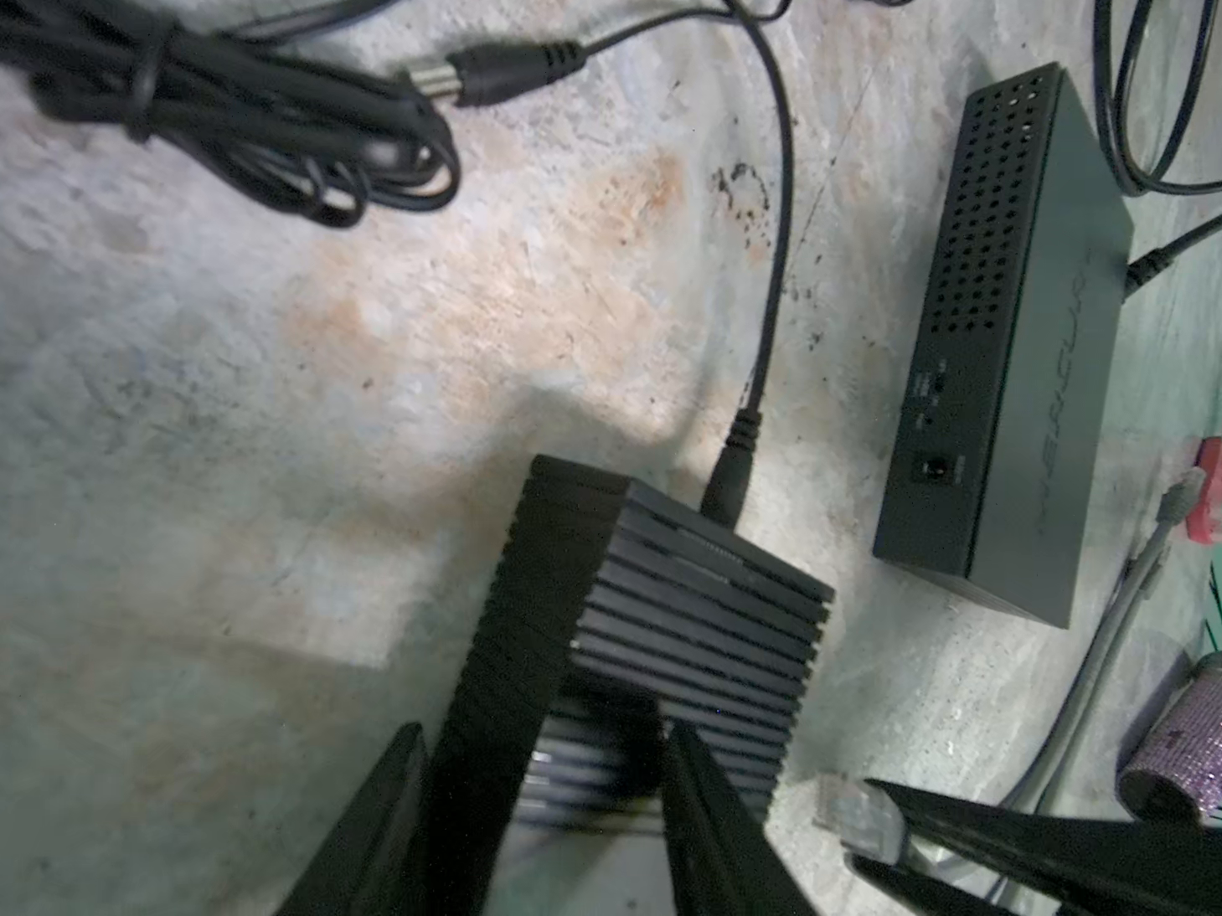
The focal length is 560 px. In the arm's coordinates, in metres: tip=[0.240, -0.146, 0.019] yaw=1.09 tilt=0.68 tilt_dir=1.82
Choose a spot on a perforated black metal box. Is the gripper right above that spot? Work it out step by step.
Perforated black metal box: at (1007, 328)
Going straight down, the gripper lands at: (532, 754)
Error right in the picture ≈ 0.162 m
Error up in the picture ≈ 0.077 m
Picture right, in the arm's axes = (cos(yaw), sin(yaw)) = (cos(1.09), sin(1.09)) = (0.462, 0.887)
Picture up, in the arm's axes = (-sin(yaw), cos(yaw)) = (-0.887, 0.462)
Move = error right × picture right + error up × picture up = 0.162 × (0.462, 0.887) + 0.077 × (-0.887, 0.462) = (0.007, 0.179) m
New position = tip + move = (0.240, -0.146) + (0.007, 0.179) = (0.247, 0.033) m
Distance to move = √(0.007² + 0.179²) = 0.179 m
Lined up (within 0.02 m)? 0.179 ≥ 0.02, so no
